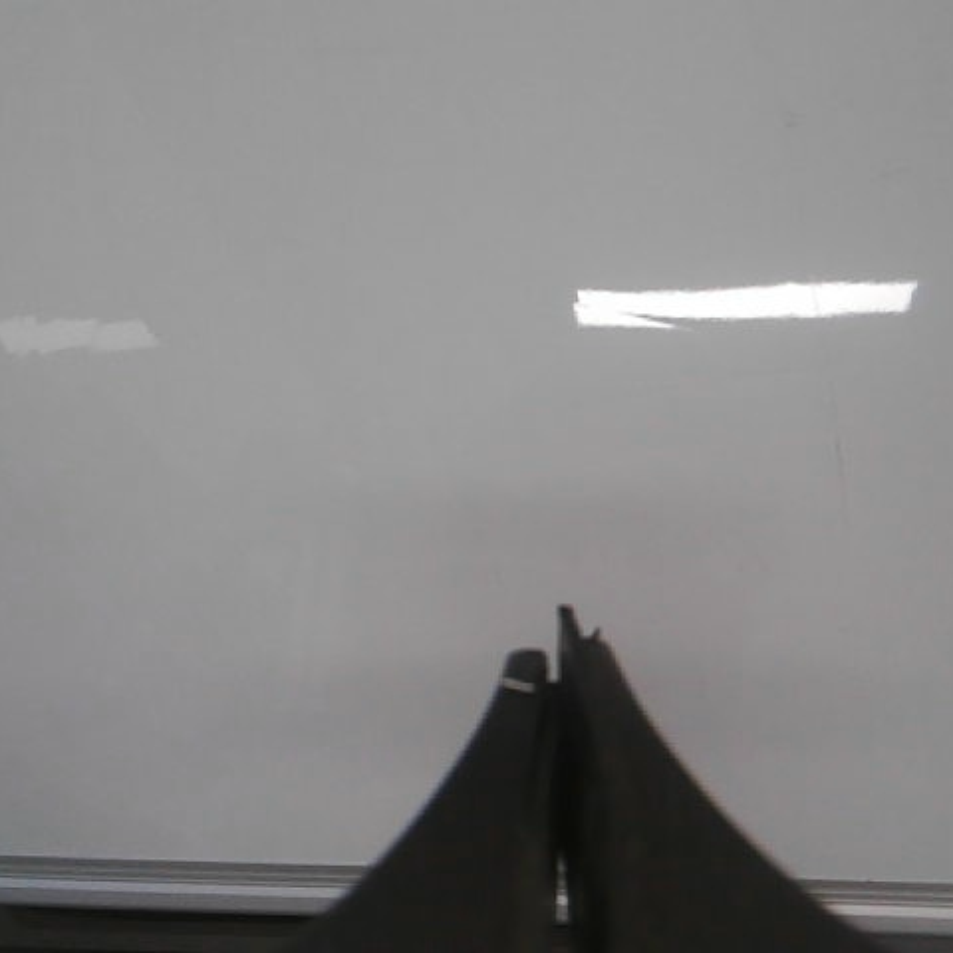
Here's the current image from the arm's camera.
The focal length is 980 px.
the silver edge rail near [118, 874] L-R distance from jaws = Left 6.7 in
the silver edge rail near [118, 874] depth along approach from the fingertips = 8.0 in
